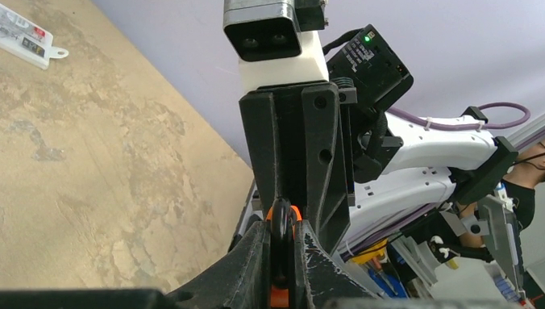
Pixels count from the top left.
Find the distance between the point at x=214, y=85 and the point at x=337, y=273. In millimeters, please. 682 millimeters
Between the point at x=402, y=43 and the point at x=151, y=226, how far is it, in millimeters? 541 millimeters
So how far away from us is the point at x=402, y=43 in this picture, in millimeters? 650 millimeters
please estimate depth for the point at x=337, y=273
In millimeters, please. 87 millimeters
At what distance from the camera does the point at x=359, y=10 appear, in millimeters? 637 millimeters
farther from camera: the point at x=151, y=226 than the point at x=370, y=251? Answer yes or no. No
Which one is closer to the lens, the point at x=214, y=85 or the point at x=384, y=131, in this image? The point at x=384, y=131
